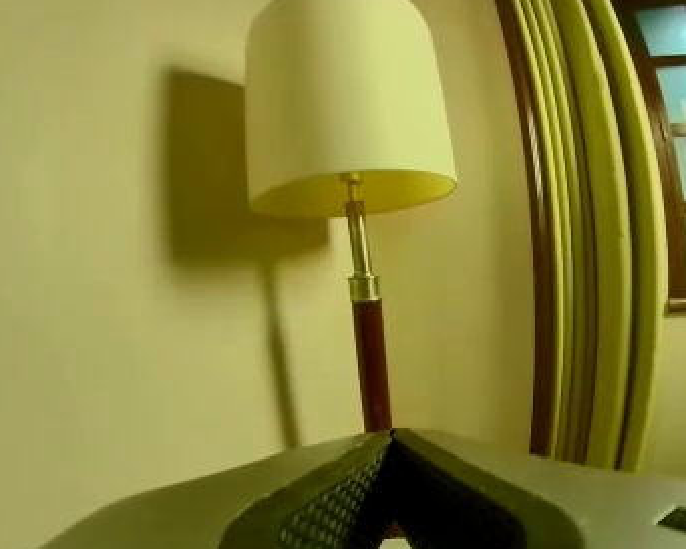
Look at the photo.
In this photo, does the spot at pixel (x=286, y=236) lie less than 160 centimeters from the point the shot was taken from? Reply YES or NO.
YES
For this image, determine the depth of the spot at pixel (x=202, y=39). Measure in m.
roughly 0.611 meters
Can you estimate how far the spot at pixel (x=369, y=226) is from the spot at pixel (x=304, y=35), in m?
roughly 0.656 meters
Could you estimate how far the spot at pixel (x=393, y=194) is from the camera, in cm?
roughly 69.5 centimeters
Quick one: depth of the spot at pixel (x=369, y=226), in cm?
roughly 102.3 centimeters
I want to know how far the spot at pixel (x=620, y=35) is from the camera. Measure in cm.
roughly 49.0 centimeters
